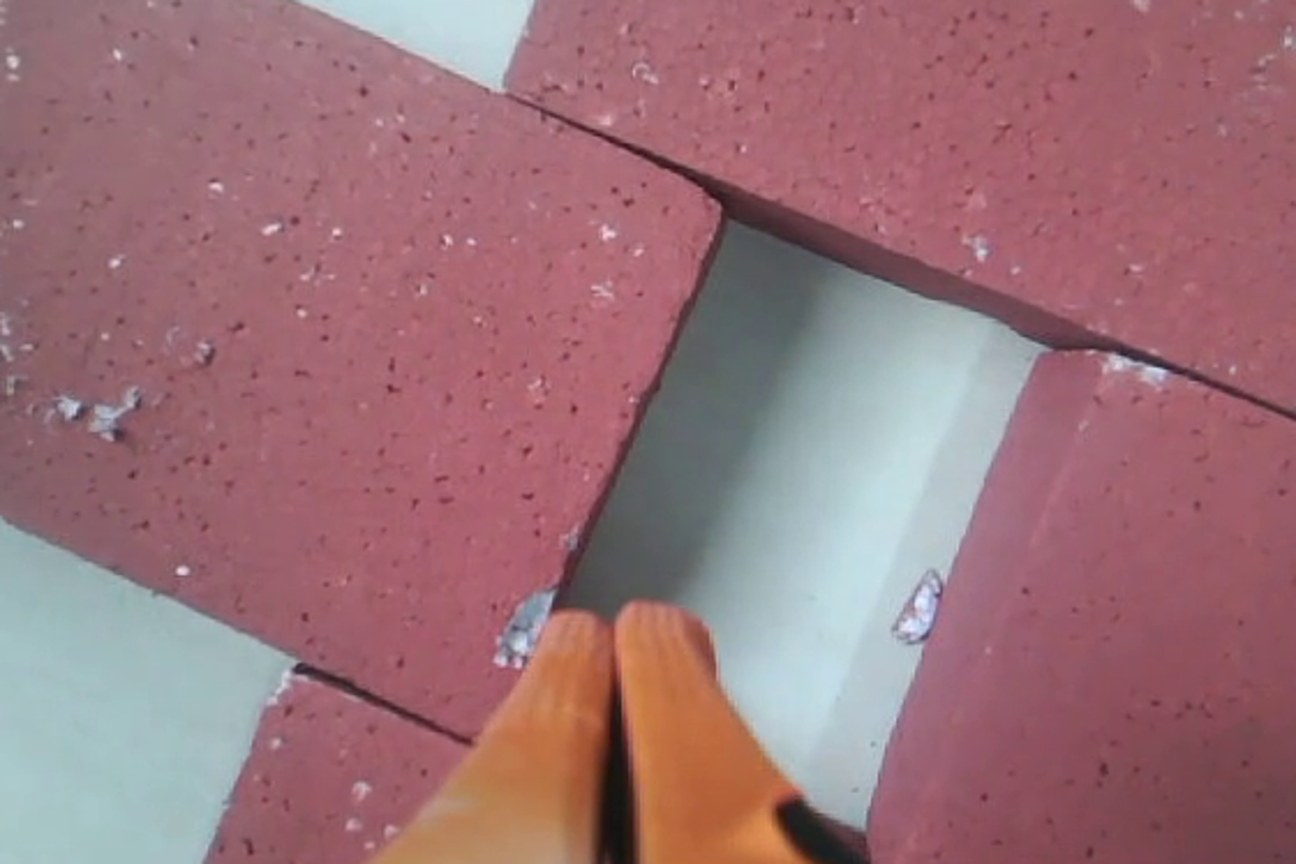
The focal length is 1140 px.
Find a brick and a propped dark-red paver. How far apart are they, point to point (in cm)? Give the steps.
Brick: pixel (1128, 754), depth: about 21.9 cm
Propped dark-red paver: pixel (389, 301), depth: about 22.7 cm
Gap in the image plane: about 16.7 cm
Depth gap = 22.7 - 21.9 = 0.8 cm
Straight-line distance = sqrt(gap in the image plane^2 + depth gap^2) = sqrt(16.7^2 + 0.8^2) = 16.7 cm
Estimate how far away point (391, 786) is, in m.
0.228
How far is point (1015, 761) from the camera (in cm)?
22.1
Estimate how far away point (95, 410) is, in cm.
23.1
